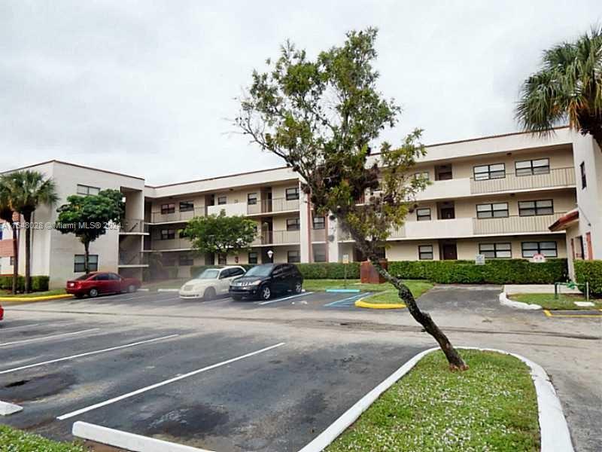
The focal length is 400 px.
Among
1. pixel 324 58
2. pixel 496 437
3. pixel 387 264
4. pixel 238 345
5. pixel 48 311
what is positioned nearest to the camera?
pixel 496 437

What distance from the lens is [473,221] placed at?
25.0 m

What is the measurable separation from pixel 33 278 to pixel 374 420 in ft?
94.1

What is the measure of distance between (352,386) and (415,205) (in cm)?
316

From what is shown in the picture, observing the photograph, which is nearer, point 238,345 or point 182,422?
point 182,422

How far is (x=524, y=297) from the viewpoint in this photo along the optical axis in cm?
1505

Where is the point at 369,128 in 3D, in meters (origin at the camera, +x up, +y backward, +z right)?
(1.66, -6.80, 1.17)

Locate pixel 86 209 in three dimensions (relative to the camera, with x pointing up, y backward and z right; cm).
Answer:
(104, -2578, -1382)

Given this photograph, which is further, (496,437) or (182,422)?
(182,422)

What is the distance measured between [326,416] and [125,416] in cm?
239

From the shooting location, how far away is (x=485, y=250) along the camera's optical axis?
85.8ft

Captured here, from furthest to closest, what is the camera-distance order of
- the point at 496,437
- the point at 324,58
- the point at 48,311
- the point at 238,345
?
the point at 48,311
the point at 238,345
the point at 324,58
the point at 496,437

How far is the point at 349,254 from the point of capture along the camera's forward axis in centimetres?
2969

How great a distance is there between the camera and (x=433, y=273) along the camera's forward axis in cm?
2384

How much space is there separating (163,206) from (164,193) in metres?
2.08

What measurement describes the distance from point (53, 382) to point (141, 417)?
265 cm

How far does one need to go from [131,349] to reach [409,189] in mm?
6764

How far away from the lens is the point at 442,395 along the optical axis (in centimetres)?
479

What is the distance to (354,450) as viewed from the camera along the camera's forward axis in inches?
137

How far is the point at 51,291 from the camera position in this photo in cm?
2547

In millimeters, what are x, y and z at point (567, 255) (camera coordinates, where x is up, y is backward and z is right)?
(-1711, -22984, 15354)

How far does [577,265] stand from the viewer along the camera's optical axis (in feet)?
47.5

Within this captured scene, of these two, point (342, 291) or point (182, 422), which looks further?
point (342, 291)
